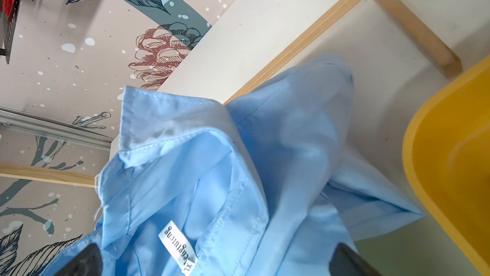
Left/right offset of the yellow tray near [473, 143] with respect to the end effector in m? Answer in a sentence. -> With respect to the gripper tips, the lateral displacement of the yellow tray near [473, 143] is 0.197m right.
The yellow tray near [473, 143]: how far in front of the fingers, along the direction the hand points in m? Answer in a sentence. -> In the pointing direction, the distance still to close between the jaws and the yellow tray near [473, 143] is 0.091m.
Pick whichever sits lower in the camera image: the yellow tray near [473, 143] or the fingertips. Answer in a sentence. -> In the camera image, the fingertips appear lower than the yellow tray near [473, 143].
